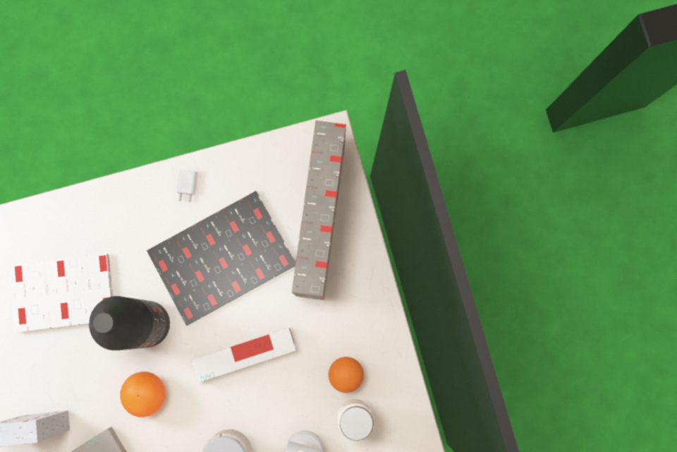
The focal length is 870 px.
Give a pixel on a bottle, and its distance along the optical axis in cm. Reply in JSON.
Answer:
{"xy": [128, 323], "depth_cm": 136.7}

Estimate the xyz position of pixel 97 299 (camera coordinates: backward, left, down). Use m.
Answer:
(-1.614, 0.448, 0.137)

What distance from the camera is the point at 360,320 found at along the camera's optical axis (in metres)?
1.631

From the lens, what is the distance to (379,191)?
2455 mm

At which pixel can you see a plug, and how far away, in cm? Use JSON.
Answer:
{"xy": [187, 183], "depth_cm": 164.1}

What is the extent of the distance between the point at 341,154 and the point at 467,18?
1352 millimetres

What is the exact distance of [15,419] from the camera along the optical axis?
4.976ft

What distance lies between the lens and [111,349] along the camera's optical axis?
54.66 inches

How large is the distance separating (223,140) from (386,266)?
111.3cm

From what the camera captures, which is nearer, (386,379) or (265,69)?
(386,379)

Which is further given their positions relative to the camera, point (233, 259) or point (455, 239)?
point (233, 259)

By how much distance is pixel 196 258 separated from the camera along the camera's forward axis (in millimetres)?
1633

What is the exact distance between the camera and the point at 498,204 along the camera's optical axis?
2.594 m

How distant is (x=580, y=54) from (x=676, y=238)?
0.627 meters

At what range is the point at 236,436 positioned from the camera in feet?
5.026

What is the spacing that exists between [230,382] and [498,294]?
3.823 feet

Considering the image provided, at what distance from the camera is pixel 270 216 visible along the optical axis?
1644 mm

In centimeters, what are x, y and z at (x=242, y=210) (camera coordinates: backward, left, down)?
(-164.5, 18.3, -2.9)

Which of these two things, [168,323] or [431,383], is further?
[431,383]
